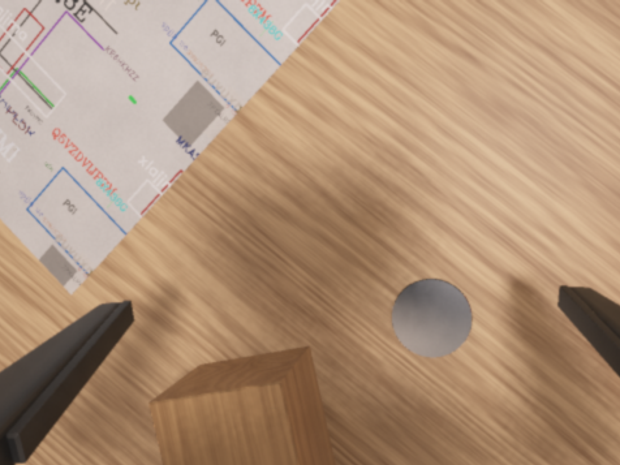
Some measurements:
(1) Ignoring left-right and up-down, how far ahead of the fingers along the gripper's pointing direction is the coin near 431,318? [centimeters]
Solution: 3
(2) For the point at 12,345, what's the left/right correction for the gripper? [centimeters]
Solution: left: 11
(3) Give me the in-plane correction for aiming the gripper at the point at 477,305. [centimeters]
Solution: right: 4; down: 2
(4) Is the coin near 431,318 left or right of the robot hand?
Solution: right
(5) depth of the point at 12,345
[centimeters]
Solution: 18
